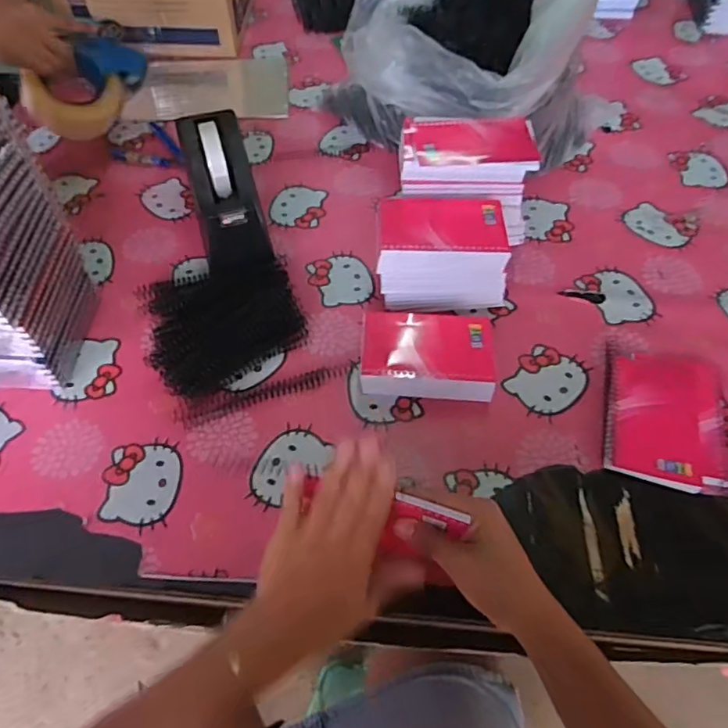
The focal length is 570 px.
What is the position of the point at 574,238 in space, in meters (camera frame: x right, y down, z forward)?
(0.265, -0.160, 0.725)

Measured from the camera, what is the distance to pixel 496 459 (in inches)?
21.81

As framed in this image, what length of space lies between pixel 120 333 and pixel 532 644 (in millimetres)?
505

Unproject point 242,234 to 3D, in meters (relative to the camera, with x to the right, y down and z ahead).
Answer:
(-0.135, -0.144, 0.619)

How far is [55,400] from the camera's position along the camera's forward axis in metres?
0.576

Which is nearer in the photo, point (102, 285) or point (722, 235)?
point (102, 285)

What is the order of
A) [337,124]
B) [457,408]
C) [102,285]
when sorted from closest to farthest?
[457,408], [102,285], [337,124]

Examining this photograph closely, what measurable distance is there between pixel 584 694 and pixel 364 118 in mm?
724

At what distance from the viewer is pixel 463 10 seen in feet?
2.456

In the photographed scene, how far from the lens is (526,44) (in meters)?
0.662

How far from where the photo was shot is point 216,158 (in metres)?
0.637

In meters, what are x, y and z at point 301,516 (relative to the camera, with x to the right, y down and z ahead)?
(-0.048, 0.115, 0.427)

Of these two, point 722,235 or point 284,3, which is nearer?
point 722,235

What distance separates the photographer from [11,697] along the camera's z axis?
1.191 metres

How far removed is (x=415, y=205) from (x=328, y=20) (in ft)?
2.018

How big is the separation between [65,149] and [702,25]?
3.667 feet

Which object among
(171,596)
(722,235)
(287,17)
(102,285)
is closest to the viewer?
(171,596)

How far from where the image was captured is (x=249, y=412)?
1.879 feet

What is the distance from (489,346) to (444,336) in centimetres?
4.6

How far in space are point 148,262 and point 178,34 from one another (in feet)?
1.644

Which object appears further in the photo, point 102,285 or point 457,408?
point 102,285

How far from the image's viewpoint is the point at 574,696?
40.4 centimetres

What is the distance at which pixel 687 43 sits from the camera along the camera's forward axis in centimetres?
101.4
